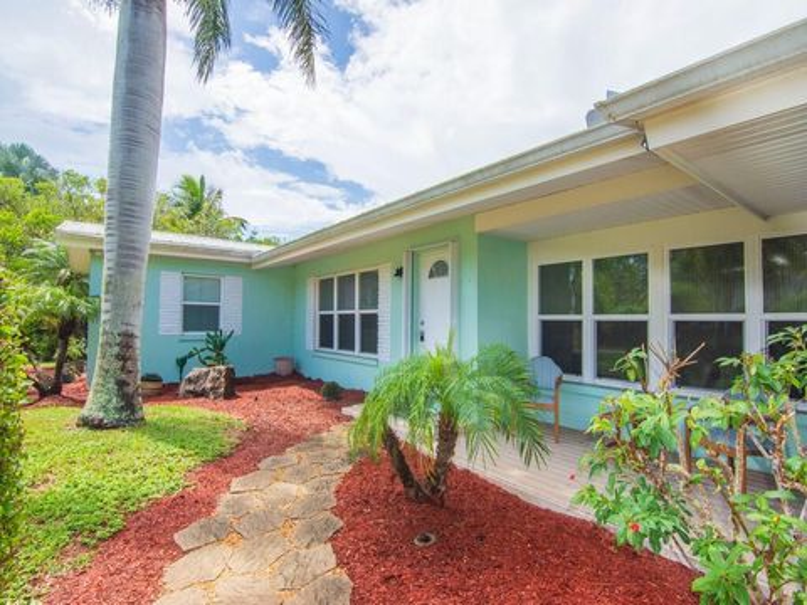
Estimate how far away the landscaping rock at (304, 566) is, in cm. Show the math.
Opposite edges: (278, 587), (335, 556)
Physical size: about 41.1 cm
Apparent size = sqrt((335 - 278)^2 + (587 - 556)^2) = 65 px
Focal length: about 390 px
Distance = focal length * physical size / apparent size = 390 * 41.1 / 65 = 246.6 cm
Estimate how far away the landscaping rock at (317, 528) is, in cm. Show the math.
Opposite edges: (293, 537), (341, 521)
Physical size: about 37.1 cm
Apparent size = sqrt((341 - 293)^2 + (537 - 521)^2) = 51 px
Distance = focal length * physical size / apparent size = 390 * 37.1 / 51 = 283.7 cm
